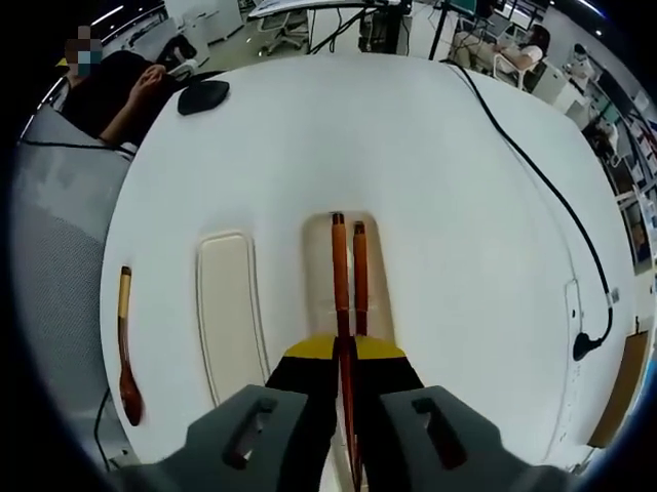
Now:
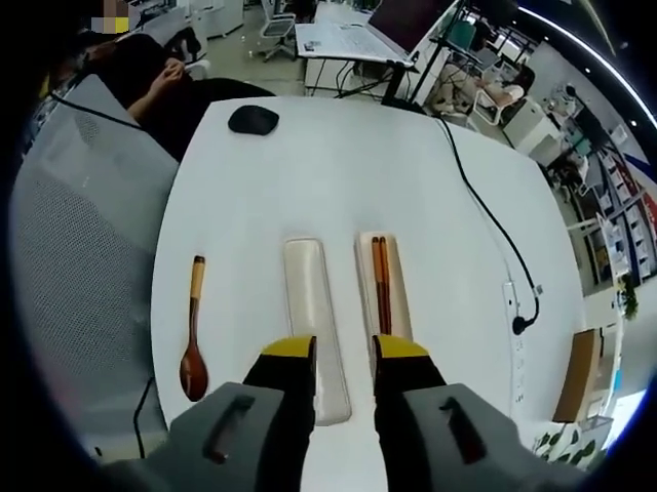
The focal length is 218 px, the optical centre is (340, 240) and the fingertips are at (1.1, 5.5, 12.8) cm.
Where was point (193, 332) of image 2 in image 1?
[124, 357]
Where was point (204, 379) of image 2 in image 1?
[138, 406]
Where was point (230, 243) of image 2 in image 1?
[152, 248]
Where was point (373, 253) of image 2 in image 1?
[332, 238]
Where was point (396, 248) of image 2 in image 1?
[377, 232]
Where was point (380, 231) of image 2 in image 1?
[352, 208]
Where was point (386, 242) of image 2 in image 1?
[364, 225]
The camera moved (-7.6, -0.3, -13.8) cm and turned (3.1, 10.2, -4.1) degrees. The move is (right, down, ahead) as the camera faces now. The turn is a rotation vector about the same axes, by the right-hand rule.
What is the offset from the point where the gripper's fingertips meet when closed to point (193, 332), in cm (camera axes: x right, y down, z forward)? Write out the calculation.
Same point in image 1: (124, 357)
Lens distortion: too large to triangulate
Depth ≈ 20.3 cm
Right of the camera ≈ -17.9 cm
Down from the camera ≈ 11.3 cm
From the fingertips = (right, down, depth) − fingertips = (-17.9, 11.3, 20.3) − (1.1, 5.5, 12.8) = (-19.0, 5.8, 7.5) cm
Between the fingers? no
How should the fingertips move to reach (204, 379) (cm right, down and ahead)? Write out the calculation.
Same point in image 1: (138, 406)
Lens distortion: too large to triangulate
Depth ≈ 18.0 cm
Right of the camera ≈ -16.1 cm
Down from the camera ≈ 16.6 cm
From the fingertips = (right, down, depth) − fingertips = (-16.1, 16.6, 18.0) − (1.1, 5.5, 12.8) = (-17.2, 11.1, 5.2) cm
Between the fingers? no
